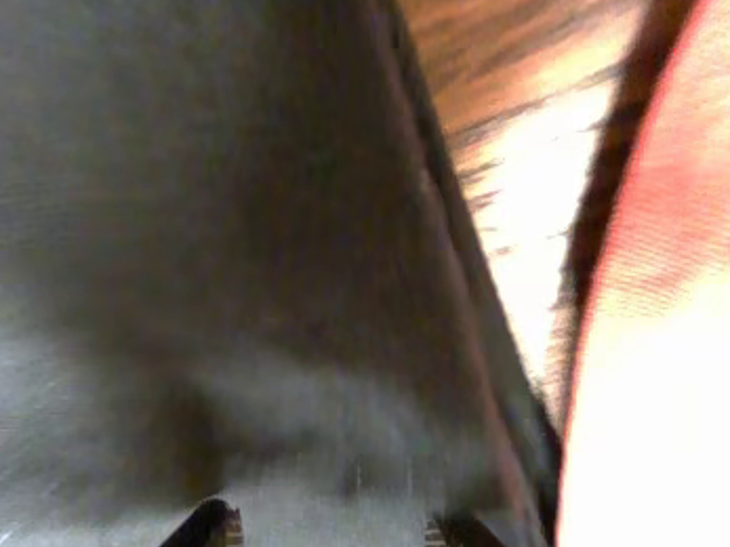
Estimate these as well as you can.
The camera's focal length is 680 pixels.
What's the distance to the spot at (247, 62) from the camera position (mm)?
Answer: Roughly 74 mm.
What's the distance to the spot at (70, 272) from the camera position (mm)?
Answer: Roughly 88 mm.
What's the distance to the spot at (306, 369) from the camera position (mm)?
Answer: Roughly 96 mm.
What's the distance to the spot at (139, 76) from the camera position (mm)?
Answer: Roughly 74 mm.
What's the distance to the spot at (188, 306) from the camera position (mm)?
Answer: Roughly 91 mm.
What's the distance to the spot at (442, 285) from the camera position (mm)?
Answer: Roughly 89 mm.
